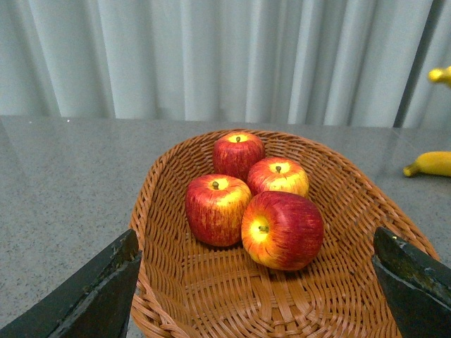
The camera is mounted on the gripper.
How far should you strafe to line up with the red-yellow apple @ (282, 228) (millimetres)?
36 mm to the right
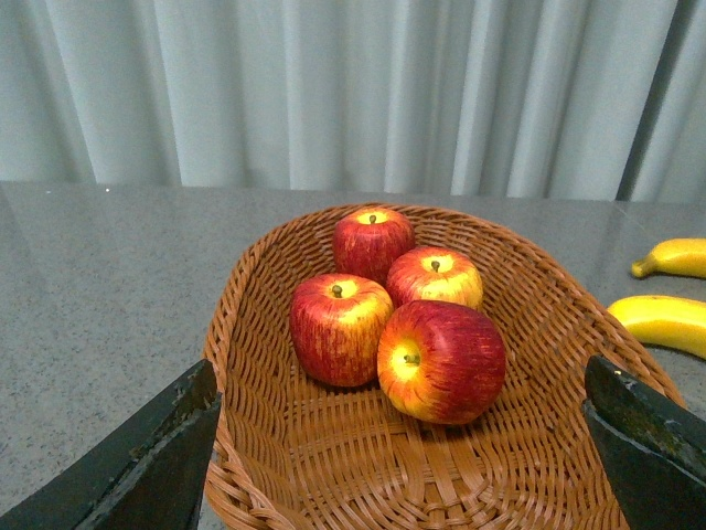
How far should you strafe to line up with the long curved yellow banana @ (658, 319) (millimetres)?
225 mm to the right
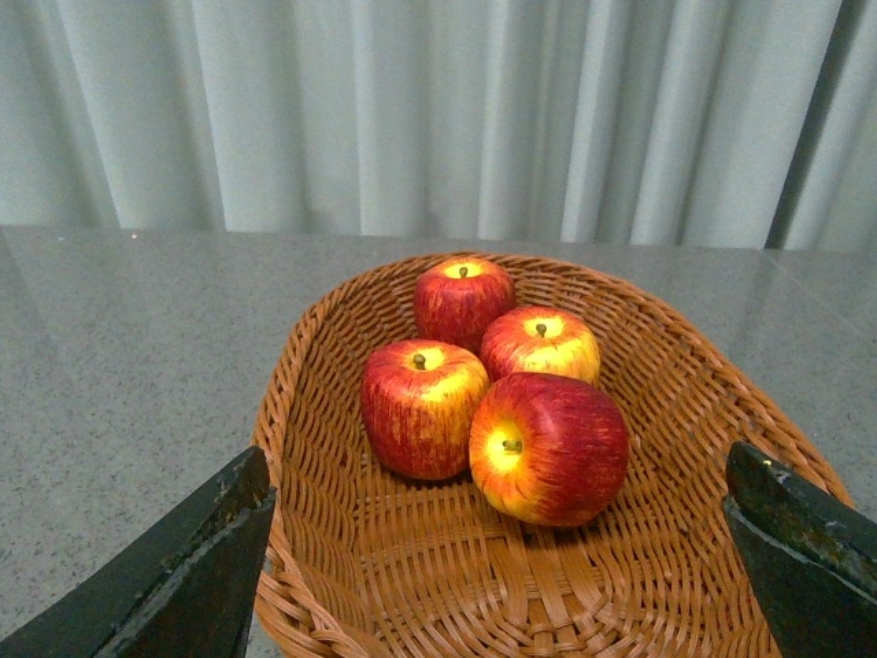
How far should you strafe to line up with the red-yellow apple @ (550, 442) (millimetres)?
37 mm to the right
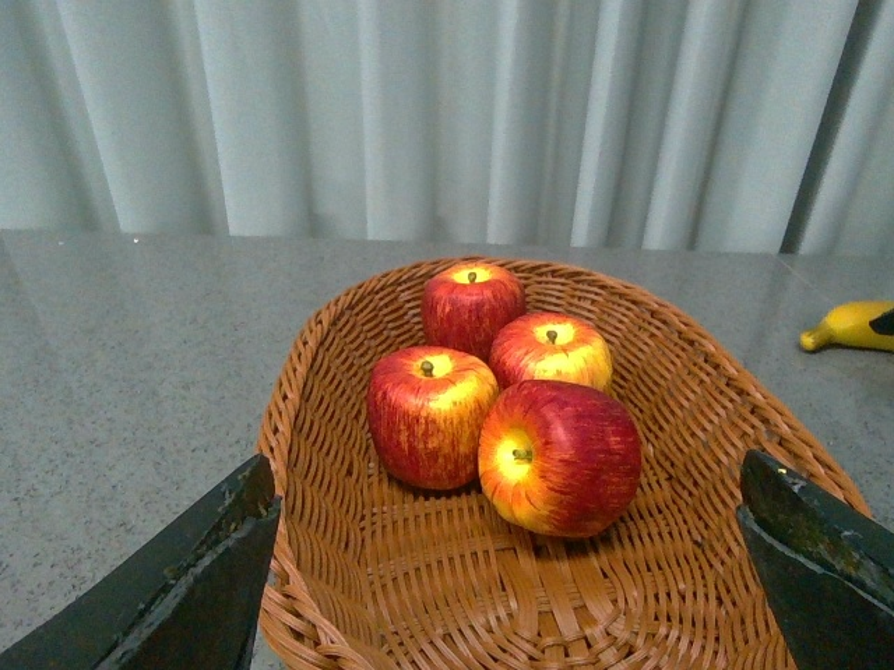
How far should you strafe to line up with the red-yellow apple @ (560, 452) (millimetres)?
36 mm to the right
